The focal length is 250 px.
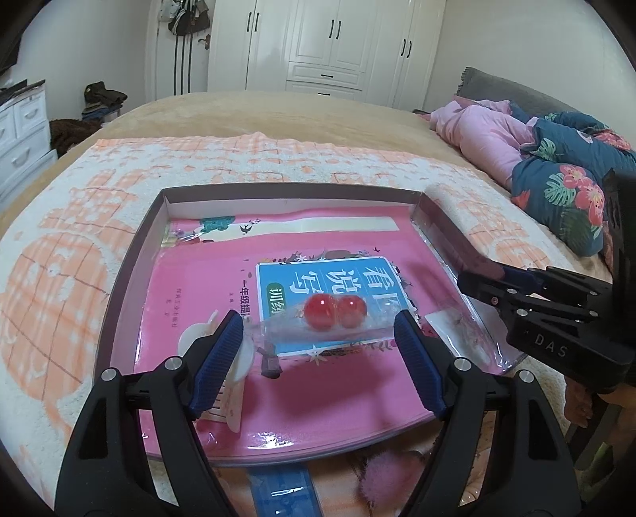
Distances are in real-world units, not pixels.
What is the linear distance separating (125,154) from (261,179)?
1.053 feet

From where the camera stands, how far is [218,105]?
0.756m

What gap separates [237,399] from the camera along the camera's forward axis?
0.115m

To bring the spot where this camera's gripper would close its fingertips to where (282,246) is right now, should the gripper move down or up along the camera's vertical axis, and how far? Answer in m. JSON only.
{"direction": "up", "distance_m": 0.041}

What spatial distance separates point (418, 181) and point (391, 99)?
2.500 metres

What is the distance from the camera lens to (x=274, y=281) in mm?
190

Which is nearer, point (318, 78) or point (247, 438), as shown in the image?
point (247, 438)

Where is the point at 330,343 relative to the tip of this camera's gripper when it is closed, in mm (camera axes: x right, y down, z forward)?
(9, 26, 28)

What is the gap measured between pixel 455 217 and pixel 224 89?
2.512 m

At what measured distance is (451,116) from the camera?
82.4 centimetres

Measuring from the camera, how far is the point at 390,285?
206 mm

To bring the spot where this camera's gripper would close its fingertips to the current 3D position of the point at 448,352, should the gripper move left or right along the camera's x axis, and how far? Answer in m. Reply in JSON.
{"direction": "right", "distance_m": 0.050}

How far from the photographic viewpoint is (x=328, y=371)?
145 millimetres

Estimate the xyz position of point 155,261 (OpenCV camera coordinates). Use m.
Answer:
(-0.143, 0.007, 0.182)

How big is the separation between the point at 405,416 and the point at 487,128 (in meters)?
0.876

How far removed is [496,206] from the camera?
0.414 meters

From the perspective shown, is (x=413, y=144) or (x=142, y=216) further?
(x=413, y=144)

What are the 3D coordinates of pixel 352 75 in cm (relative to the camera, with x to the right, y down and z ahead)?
(36.1, -183.4, 202.3)

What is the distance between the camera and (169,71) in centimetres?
192.8

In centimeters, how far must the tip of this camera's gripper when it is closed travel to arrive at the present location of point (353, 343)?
4.9

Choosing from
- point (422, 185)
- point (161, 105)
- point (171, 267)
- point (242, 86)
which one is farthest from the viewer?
point (242, 86)

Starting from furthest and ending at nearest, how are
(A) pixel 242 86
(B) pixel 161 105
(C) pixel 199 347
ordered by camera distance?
(A) pixel 242 86 > (B) pixel 161 105 > (C) pixel 199 347

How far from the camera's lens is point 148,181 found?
277 mm

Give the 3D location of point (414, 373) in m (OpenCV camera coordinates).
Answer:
(0.039, 0.048, 0.084)

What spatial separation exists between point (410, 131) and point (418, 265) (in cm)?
87.6

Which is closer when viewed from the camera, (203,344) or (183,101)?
(203,344)

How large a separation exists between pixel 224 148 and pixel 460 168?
2.024 feet
